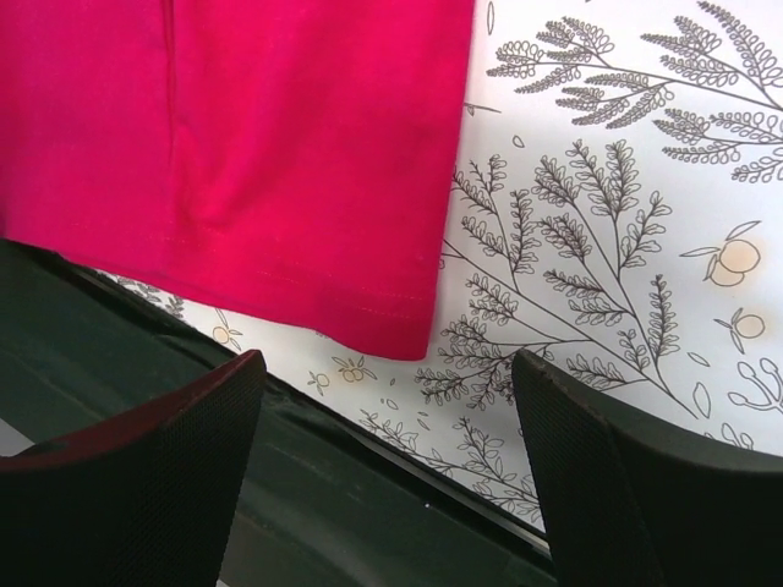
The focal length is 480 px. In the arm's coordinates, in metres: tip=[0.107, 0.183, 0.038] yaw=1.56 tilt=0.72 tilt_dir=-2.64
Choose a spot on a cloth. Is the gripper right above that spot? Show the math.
Cloth: at (242, 155)
Going straight down, the gripper lands at: (406, 344)
Gap right in the picture ≈ -0.065 m
Gap up in the picture ≈ 0.062 m
Picture right, in the arm's axes = (cos(yaw), sin(yaw)) = (cos(1.56), sin(1.56)) = (0.011, 1.000)
Picture up, in the arm's axes = (-sin(yaw), cos(yaw)) = (-1.000, 0.011)
Move = gap right × picture right + gap up × picture up = -0.065 × (0.011, 1.000) + 0.062 × (-1.000, 0.011) = (-0.063, -0.064) m
New position = tip + move = (0.107, 0.183) + (-0.063, -0.064) = (0.044, 0.119) m
Length of the move = √((-0.063)² + (-0.064)²) = 0.090 m
Lined up (within 0.02 m)? 0.090 ≥ 0.02, so no
